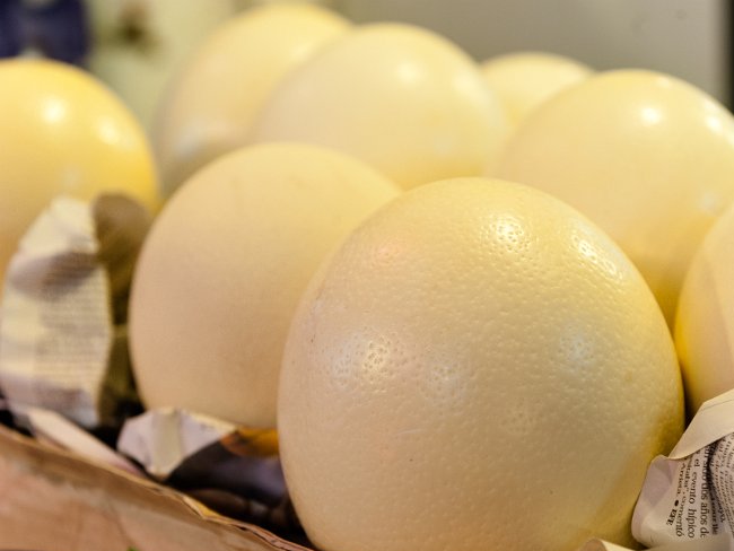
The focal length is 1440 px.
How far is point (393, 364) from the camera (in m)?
0.498
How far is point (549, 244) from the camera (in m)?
0.514
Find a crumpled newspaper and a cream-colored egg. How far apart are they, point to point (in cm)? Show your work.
Crumpled newspaper: pixel (213, 465), depth ≈ 59.5 cm
Cream-colored egg: pixel (239, 273), depth ≈ 59.9 cm
Gap across the image ≈ 8.0 cm
Depth gap = 59.9 - 59.5 = 0.4 cm
Straight-line distance = √(gap across the image² + depth gap²) = √(8.0² + 0.4²) = 8.0 cm
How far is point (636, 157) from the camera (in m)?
0.593
